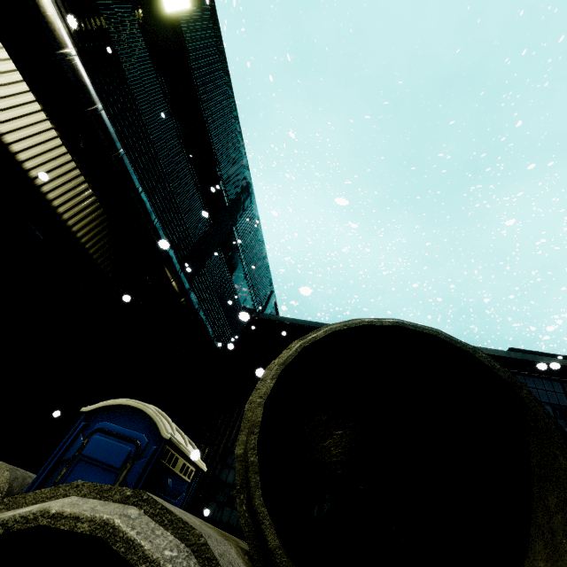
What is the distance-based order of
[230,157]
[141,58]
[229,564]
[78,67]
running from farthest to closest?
[230,157]
[141,58]
[78,67]
[229,564]

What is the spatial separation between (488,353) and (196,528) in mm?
9192

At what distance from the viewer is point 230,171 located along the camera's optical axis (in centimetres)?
1320

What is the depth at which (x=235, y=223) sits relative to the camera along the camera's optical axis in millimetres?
13727

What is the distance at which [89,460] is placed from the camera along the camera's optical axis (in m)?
3.68

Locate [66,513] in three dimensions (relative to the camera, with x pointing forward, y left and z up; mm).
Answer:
(1121, 857, -909)

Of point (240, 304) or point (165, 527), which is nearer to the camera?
point (165, 527)

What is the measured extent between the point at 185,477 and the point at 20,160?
6.63 metres

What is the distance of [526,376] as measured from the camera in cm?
762

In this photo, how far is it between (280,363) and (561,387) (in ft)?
29.6

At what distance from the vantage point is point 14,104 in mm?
5379

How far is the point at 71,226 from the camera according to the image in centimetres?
662

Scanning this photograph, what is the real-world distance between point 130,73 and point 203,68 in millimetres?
3840

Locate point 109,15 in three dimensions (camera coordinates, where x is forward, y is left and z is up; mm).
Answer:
(6926, 4253, 6547)

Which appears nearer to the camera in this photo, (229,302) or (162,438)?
(162,438)

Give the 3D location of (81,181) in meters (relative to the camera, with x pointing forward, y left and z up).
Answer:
(6.72, 4.80, 2.43)

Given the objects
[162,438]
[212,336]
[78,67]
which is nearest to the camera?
[162,438]

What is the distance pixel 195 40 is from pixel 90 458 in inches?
491

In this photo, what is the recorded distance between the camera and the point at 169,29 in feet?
29.3

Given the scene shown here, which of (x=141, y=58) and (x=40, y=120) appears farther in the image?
(x=141, y=58)

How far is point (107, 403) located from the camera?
4.16 metres

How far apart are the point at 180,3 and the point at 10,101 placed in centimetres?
415

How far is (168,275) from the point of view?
310 inches
